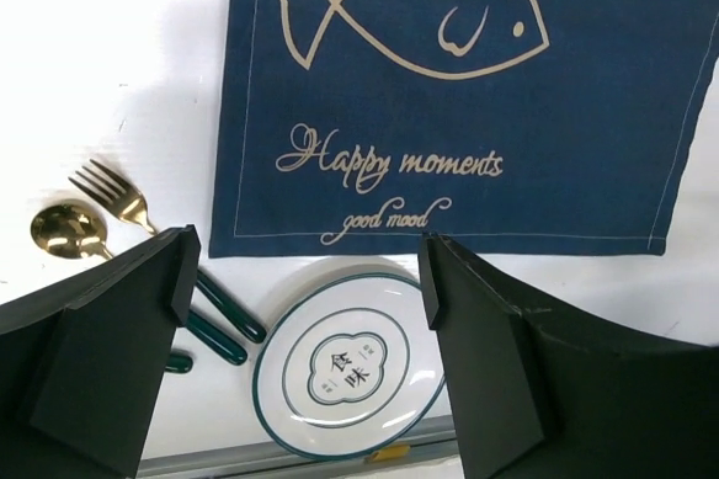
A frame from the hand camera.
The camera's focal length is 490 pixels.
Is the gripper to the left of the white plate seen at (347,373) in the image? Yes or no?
Yes
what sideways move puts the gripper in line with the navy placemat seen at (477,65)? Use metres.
Right 0.125 metres
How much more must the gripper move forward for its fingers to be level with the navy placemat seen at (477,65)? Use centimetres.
23.8 centimetres
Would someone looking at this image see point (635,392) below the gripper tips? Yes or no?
Yes
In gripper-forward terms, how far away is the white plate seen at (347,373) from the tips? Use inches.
2.4 inches
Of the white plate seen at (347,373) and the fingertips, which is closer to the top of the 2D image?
The fingertips
